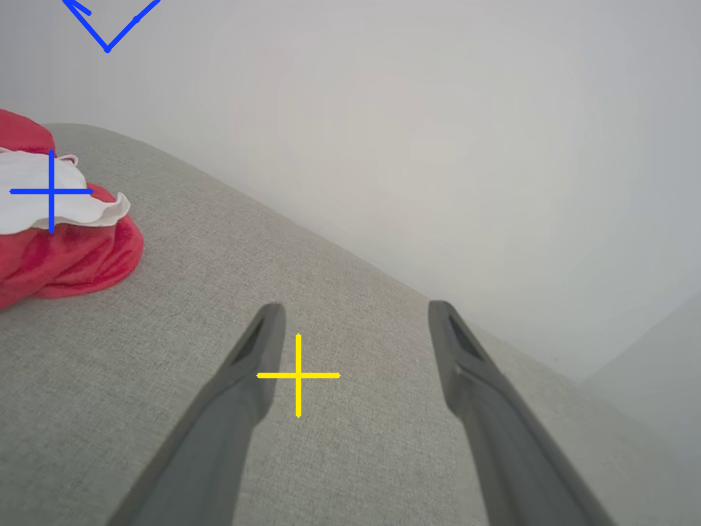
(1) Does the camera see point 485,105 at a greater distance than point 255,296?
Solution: Yes.
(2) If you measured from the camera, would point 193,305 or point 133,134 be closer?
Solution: point 193,305
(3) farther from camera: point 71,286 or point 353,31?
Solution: point 353,31
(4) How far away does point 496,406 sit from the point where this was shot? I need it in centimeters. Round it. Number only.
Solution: 7
